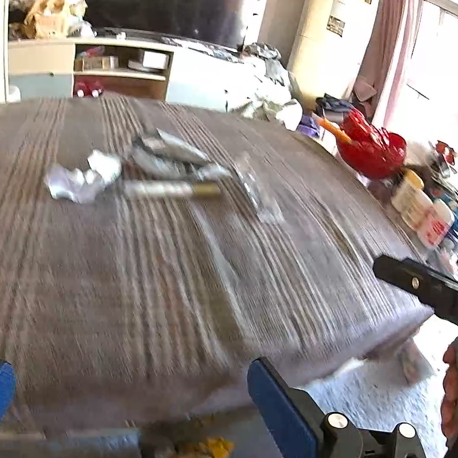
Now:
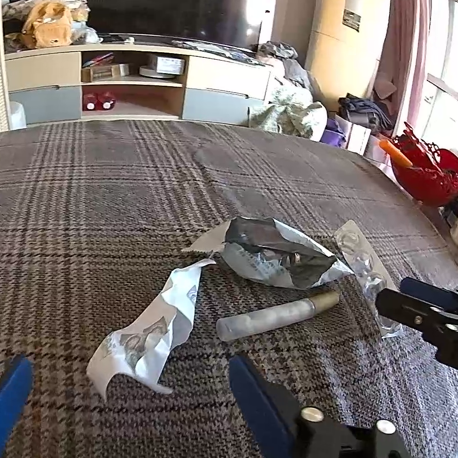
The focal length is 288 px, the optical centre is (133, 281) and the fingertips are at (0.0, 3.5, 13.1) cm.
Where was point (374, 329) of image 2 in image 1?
[253, 212]
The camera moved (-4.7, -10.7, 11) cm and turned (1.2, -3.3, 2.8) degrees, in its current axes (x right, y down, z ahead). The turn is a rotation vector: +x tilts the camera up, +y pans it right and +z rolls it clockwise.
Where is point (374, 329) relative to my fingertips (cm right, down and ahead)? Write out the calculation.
In image 1: (253, 212)
Lens distortion: too large to triangulate
Depth ≈ 16.2 cm
Right of the camera ≈ 18.7 cm
Down from the camera ≈ 3.7 cm
Offset = (right, down, depth) - fingertips = (18.7, 3.7, 16.2) - (0.0, 3.5, 13.1) = (18.7, 0.2, 3.1) cm
Between the fingers? no
